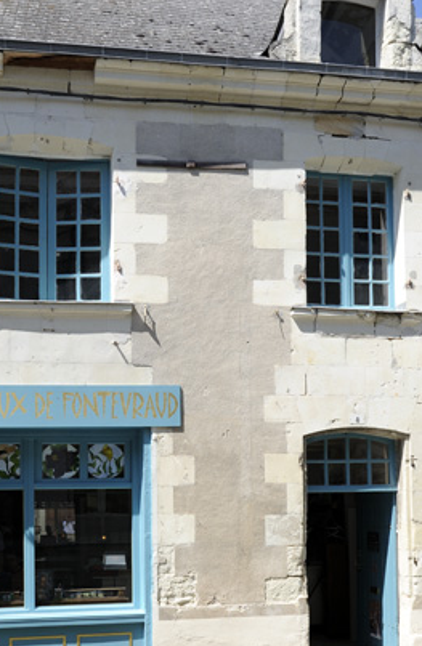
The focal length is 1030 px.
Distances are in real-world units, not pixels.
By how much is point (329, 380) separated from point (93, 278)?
2604mm

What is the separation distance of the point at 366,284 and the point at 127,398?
2.95 meters

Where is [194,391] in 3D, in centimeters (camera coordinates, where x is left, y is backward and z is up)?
(16, -1022, -68)

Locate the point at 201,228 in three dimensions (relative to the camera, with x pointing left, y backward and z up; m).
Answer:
(0.10, -10.43, 0.95)

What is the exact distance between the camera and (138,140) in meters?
10.4

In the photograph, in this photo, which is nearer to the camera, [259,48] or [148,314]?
[148,314]

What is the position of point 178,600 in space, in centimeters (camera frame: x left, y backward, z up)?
(31, -996, -267)

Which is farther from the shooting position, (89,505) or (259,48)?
(259,48)

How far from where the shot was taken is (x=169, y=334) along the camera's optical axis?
33.6 ft

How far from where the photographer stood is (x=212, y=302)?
408 inches

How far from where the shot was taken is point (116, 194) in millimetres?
10257

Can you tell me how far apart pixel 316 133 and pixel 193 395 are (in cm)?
304

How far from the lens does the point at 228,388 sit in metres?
10.3

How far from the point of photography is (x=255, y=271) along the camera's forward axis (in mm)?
10529

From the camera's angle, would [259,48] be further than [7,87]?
Yes

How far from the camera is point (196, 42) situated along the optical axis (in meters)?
11.9

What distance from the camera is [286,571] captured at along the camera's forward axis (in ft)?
33.7

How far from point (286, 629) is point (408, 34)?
6.42 meters

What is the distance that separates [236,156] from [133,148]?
1065mm

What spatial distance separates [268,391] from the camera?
10.4 metres

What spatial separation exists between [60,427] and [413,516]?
372 cm
